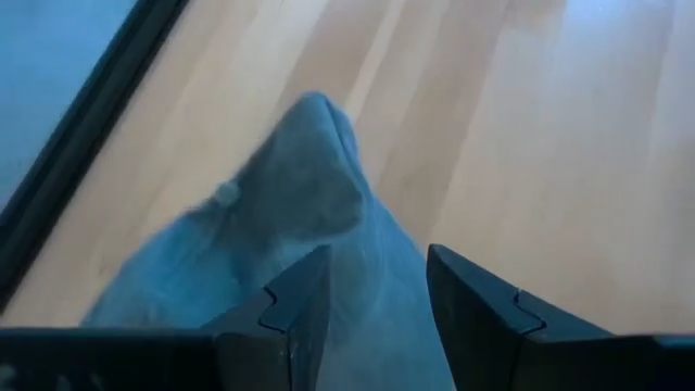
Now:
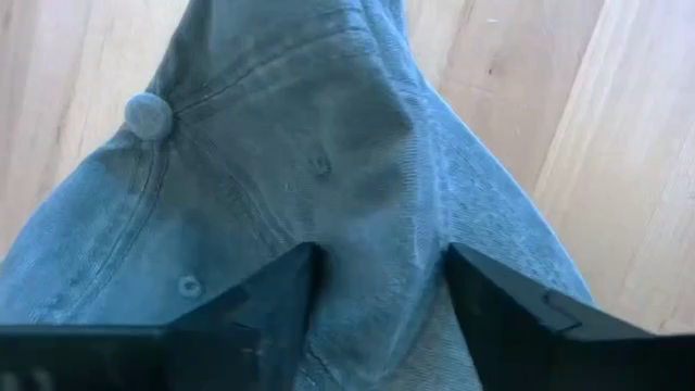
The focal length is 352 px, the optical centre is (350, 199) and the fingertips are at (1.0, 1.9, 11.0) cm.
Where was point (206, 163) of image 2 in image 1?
[252, 220]
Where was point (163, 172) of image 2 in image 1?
[224, 226]
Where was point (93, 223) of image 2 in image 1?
[178, 250]
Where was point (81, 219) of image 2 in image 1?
[171, 248]
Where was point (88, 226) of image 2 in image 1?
[174, 252]
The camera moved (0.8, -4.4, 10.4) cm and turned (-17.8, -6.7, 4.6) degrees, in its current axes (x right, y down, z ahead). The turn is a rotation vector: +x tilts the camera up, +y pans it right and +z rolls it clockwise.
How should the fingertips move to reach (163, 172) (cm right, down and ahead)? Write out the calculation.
Same point in image 1: (224, 226)
Lens distortion: small
Corrected for the turn = (224, 226) rotated by (17.8, 6.7, -4.6) degrees = (265, 124)
Shift in x = 265 - 163 = 102 px
Pixels from centre = 265 - 350 = -85 px
Depth = (focal length * move right - pixels from centre * move ahead) / shift = (352 * 0.8 - (-85) * 10.4) / 102 = (281.6 - (-884)) / 102 = 1165.6 / 102 = 11.4 cm
Right of the camera = (x - centre x) * depth / focal length = (163 - 350) * 11.4 / 352 = -6.1 cm
Down from the camera = (y - centre y) * depth / focal length = (172 - 199) * 11.4 / 352 = -0.9 cm
From the fingertips = (right, down, depth) - fingertips = (-6.1, -0.9, 11.4) - (1.0, 1.9, 11.0) = (-7.1, -2.8, 0.4) cm
Between the fingers? no
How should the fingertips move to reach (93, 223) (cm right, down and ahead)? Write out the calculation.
Same point in image 1: (178, 250)
Lens distortion: small
Corrected for the turn = (178, 250) rotated by (17.8, 6.7, -4.6) degrees = (227, 151)
Shift in x = 227 - 93 = 134 px
Pixels from centre = 227 - 350 = -123 px
Depth = (focal length * move right - pixels from centre * move ahead) / shift = (352 * 0.8 - (-123) * 10.4) / 134 = (281.6 - (-1279.2)) / 134 = 1560.8 / 134 = 11.6 cm
Right of the camera = (x - centre x) * depth / focal length = (93 - 350) * 11.6 / 352 = -8.5 cm
Down from the camera = (y - centre y) * depth / focal length = (223 - 199) * 11.6 / 352 = 0.8 cm
From the fingertips = (right, down, depth) - fingertips = (-8.5, 0.8, 11.6) - (1.0, 1.9, 11.0) = (-9.5, -1.1, 0.6) cm
Between the fingers? no
